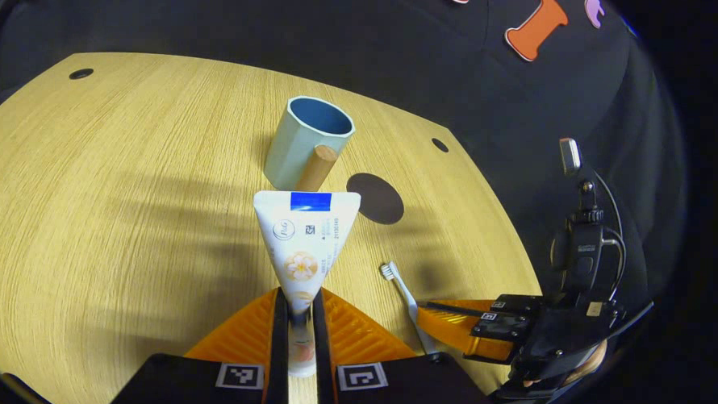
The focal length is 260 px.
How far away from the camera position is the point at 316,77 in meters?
0.559

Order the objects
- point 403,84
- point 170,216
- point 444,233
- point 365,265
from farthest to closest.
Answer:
point 403,84
point 444,233
point 365,265
point 170,216

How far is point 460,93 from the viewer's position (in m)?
0.652

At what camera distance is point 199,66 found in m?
0.402

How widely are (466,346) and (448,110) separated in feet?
2.321

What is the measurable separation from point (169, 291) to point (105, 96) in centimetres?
39.5

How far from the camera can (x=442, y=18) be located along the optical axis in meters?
0.433

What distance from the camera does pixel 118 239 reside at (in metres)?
0.162

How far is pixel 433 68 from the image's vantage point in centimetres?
57.8

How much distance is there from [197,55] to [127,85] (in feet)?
0.668

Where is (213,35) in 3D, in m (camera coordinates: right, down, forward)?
(-0.282, -0.406, 0.373)

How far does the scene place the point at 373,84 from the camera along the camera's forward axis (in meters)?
0.601

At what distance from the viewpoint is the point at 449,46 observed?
515 mm

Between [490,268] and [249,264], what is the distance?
426 millimetres

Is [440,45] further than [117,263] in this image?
Yes

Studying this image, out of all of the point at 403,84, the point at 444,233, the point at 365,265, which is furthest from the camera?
the point at 403,84

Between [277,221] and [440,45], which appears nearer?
[277,221]

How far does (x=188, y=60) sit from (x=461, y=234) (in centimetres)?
70.3

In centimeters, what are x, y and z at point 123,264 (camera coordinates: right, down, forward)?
(-20.6, 7.0, 15.3)

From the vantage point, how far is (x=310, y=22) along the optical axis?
1.366 feet

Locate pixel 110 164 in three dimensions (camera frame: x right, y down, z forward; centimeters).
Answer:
(-28.7, -5.0, 19.4)

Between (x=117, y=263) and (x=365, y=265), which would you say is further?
(x=365, y=265)

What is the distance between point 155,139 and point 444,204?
1.629ft
